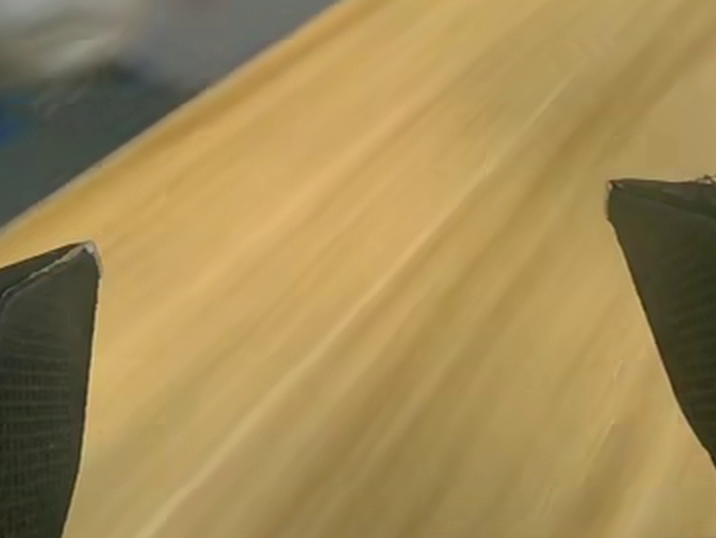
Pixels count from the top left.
Depth to pixel (629,519), please.
Its depth is about 220mm.
Estimate depth: pixel (367,267).
Pixel (367,267) sits about 245mm away.
How much further from the camera does pixel (637,273) appear to be than pixel (9,323)?
About 33mm.
Guess how far pixel (61,201) is from the lens.
Close to 231mm.
From where this photo was taken, how far away is pixel (373,293)?
Roughly 240mm from the viewpoint.
What is the distance between pixel (629,519) and pixel (373,293), measured point to point?
Looks like 90mm.
